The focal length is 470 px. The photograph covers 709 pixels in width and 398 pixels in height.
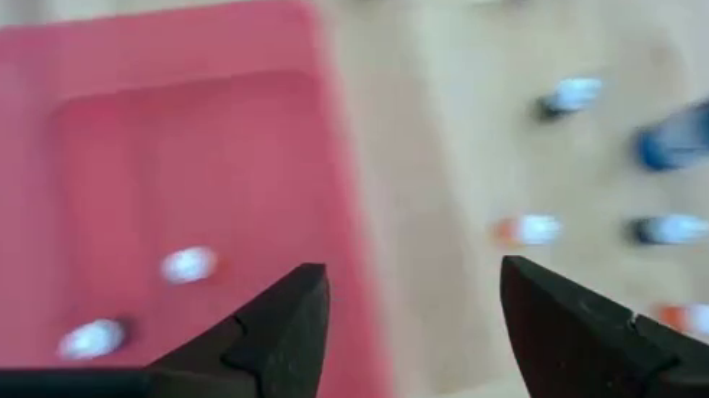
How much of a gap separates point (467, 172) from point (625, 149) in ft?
0.390

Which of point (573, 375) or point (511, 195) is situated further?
point (511, 195)

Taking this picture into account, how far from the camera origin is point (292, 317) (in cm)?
7.2

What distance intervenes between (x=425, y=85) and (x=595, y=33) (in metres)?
0.138

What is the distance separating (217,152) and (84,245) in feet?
0.316

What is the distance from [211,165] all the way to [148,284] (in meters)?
0.082

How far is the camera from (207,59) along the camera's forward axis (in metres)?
0.313

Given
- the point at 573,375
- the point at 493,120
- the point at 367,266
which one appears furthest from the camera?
the point at 493,120

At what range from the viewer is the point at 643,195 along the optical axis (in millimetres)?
319

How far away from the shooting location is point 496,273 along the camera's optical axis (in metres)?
0.302

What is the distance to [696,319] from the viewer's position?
0.273m

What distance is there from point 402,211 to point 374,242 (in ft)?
0.090

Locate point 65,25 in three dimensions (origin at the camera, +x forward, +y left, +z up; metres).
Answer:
(0.310, 0.190, 0.115)

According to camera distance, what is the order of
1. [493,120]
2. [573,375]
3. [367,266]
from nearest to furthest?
[573,375]
[367,266]
[493,120]

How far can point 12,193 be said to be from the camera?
288mm

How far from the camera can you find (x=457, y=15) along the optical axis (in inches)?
13.07

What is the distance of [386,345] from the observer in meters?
0.289

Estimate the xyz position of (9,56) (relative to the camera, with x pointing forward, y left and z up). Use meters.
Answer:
(0.303, 0.221, 0.091)

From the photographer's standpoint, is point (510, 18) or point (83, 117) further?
point (510, 18)

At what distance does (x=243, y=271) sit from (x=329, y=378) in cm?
8.3

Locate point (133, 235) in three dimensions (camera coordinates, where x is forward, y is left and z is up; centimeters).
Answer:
(29.0, 13.5, -2.2)

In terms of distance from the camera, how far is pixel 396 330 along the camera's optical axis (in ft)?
0.955
